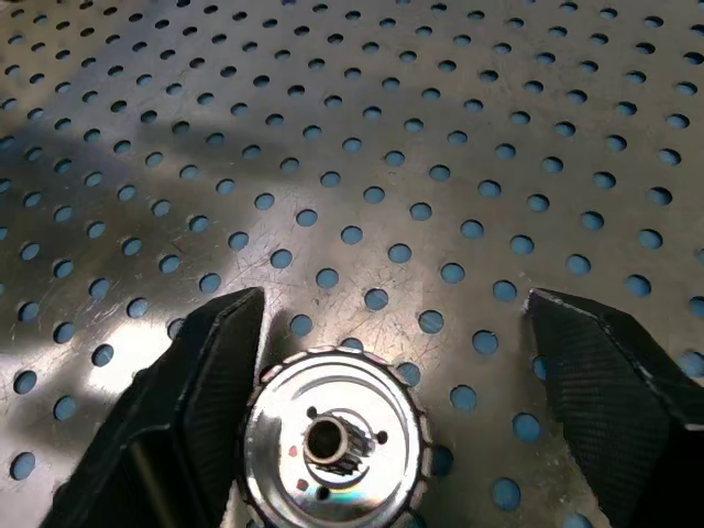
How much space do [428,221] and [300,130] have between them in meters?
0.054

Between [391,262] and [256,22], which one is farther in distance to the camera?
[256,22]

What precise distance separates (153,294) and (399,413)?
0.254ft

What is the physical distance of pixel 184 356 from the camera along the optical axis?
0.070 meters

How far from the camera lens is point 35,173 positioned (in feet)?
0.485

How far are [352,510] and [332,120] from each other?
4.45 inches

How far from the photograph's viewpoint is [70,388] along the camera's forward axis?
4.36 inches

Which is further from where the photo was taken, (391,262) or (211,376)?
(391,262)

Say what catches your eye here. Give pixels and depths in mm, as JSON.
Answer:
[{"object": "metal roller", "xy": [336, 441], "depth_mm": 81}]

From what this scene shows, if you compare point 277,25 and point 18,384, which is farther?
point 277,25

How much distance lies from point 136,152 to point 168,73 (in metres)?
0.039

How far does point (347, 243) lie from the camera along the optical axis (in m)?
0.121

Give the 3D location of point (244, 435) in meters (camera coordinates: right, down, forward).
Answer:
(-0.018, 0.031, 0.079)

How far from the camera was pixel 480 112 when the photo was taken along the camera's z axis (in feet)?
0.447

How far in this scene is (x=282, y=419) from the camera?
0.082m

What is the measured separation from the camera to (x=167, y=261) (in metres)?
0.125

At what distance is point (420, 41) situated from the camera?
15.4 centimetres

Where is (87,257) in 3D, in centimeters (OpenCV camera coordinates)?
(-7.8, -0.3, 12.9)
